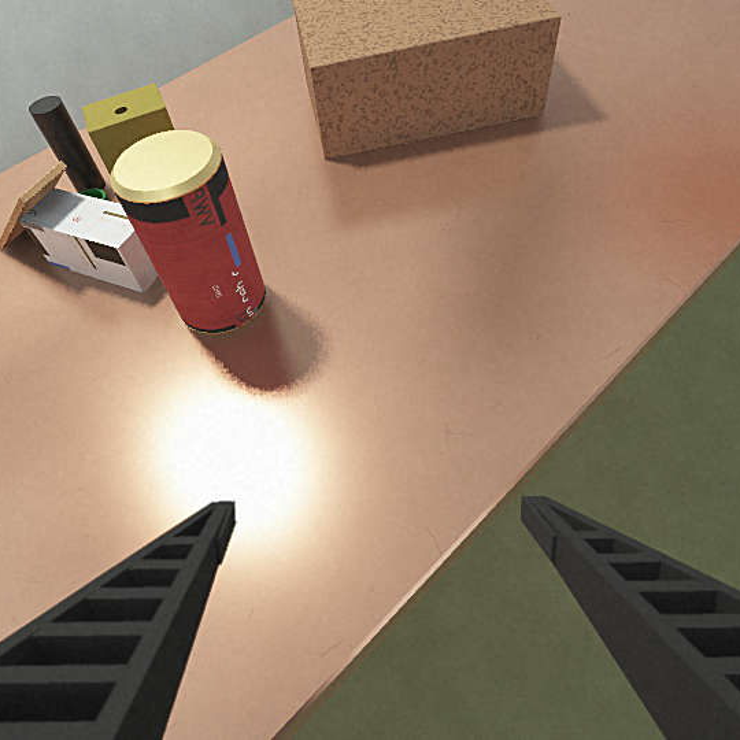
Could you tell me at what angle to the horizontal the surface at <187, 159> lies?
0 degrees
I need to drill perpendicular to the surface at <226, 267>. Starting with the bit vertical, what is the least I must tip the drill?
90 degrees
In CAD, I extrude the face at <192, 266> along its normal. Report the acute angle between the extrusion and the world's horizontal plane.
0 degrees
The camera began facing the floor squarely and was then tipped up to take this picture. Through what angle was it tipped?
36 degrees
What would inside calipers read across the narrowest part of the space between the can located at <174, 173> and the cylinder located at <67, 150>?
177mm
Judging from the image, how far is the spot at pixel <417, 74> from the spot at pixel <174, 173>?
253mm
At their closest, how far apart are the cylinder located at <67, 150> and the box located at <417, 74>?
208mm
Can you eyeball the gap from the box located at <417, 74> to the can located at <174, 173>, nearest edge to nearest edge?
149mm
